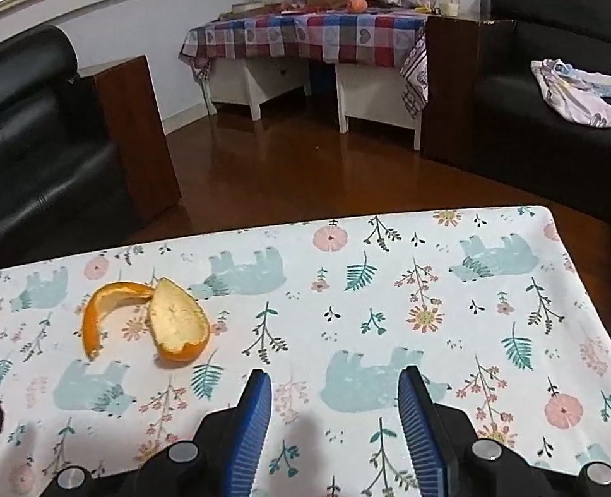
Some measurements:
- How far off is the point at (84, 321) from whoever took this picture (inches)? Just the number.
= 9
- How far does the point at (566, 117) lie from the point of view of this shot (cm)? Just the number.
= 88
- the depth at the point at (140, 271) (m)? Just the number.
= 0.27
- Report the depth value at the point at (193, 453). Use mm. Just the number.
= 74
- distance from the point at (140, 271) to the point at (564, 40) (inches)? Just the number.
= 63
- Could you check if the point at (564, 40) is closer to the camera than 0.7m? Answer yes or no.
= no
